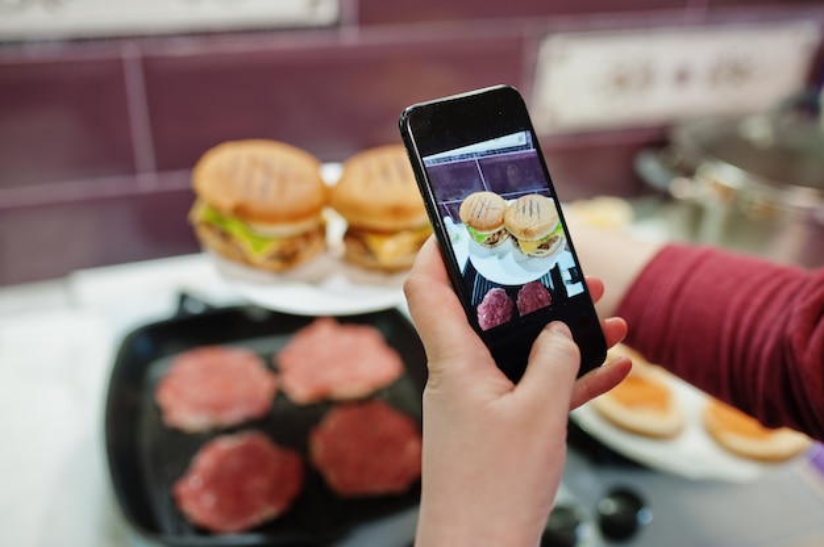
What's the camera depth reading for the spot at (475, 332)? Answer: 57 centimetres
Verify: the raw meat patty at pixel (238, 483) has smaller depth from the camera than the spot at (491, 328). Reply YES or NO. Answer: NO
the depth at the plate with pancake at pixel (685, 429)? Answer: 95 centimetres
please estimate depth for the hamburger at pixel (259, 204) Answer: 86 centimetres
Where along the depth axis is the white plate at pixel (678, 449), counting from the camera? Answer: 93 centimetres
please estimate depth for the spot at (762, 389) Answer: 74 centimetres
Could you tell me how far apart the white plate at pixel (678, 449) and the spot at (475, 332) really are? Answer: 43 centimetres
